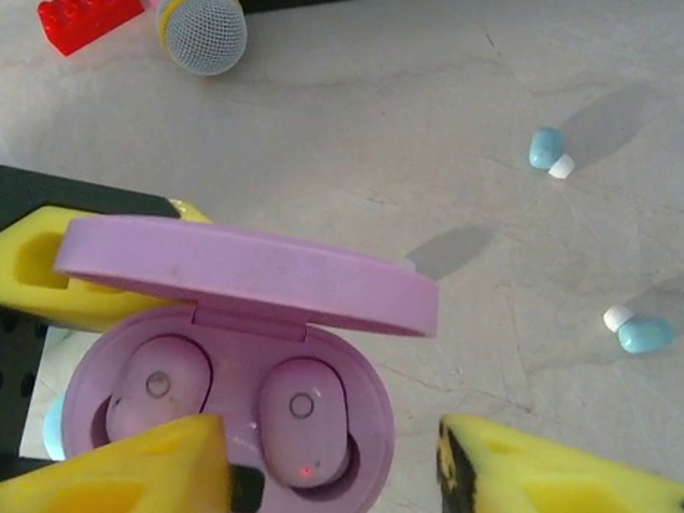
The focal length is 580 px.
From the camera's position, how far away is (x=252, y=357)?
0.105 m

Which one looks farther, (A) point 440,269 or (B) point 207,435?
(A) point 440,269

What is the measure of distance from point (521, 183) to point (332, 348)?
0.219 meters

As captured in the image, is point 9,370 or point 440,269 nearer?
point 9,370

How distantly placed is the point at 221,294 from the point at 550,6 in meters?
0.321

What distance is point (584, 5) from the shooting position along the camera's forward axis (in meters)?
0.322

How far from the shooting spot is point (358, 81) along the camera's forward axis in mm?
334

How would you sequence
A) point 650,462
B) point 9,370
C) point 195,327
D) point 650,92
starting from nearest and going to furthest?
point 195,327, point 9,370, point 650,462, point 650,92

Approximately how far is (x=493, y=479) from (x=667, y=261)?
24.6 centimetres

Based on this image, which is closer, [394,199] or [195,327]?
[195,327]

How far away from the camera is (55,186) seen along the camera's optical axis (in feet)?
0.353

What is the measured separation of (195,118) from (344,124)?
0.093 metres

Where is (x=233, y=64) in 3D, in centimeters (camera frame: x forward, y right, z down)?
(33.9, -6.5, -11.5)

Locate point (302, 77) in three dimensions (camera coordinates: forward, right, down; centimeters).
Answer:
(34.2, -2.3, -10.7)

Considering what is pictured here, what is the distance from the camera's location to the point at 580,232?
28.6 cm

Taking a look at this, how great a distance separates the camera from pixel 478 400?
10.74 inches

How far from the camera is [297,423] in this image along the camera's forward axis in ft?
0.325

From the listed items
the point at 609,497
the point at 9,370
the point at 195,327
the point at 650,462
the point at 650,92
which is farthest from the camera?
the point at 650,92

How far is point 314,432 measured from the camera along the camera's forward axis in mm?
99

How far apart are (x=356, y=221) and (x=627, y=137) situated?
14.5 centimetres

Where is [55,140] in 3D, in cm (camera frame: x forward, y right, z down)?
(36.2, -18.5, -7.4)

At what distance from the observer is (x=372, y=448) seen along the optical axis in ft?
0.346

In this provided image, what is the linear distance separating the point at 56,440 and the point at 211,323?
219mm
